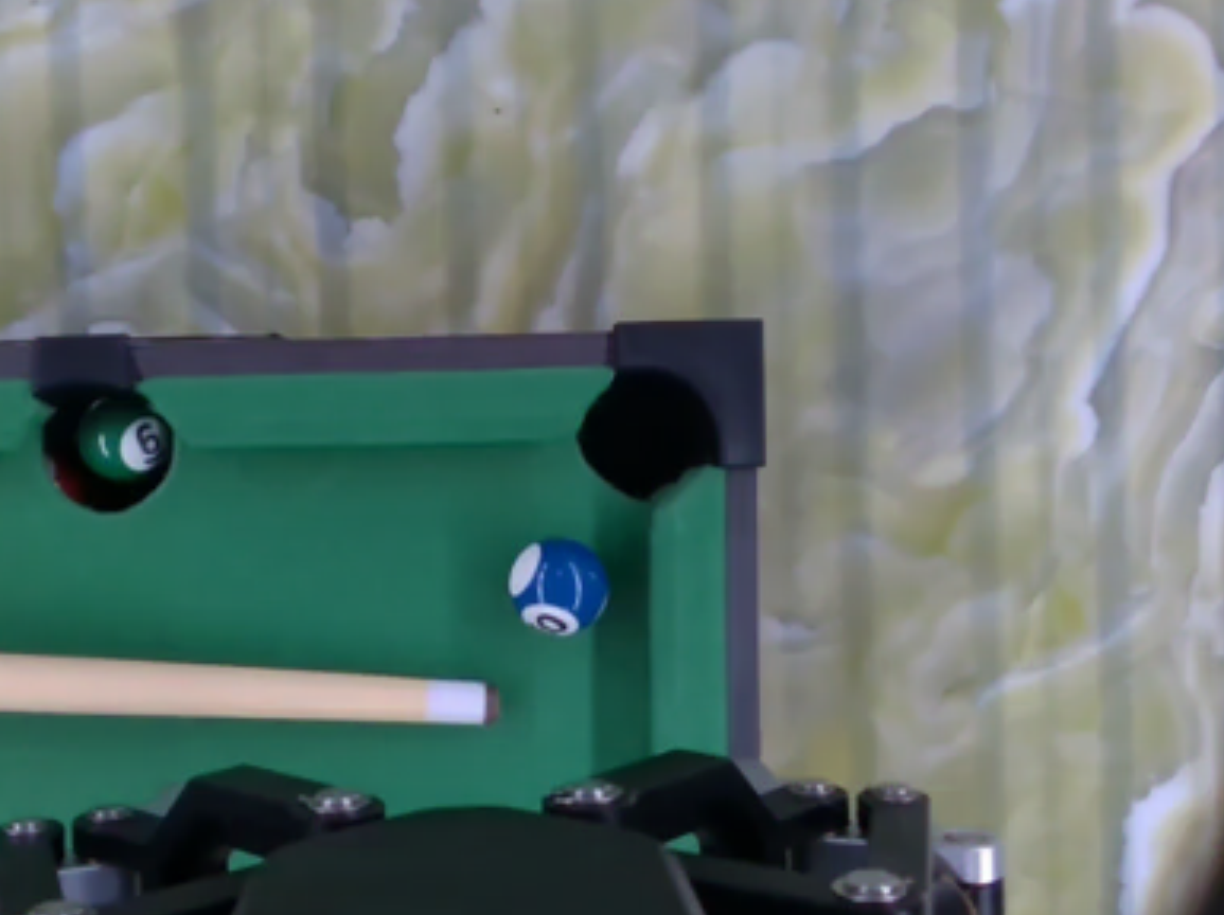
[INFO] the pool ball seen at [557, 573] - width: 2.5 cm
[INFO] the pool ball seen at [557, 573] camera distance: 36.9 cm
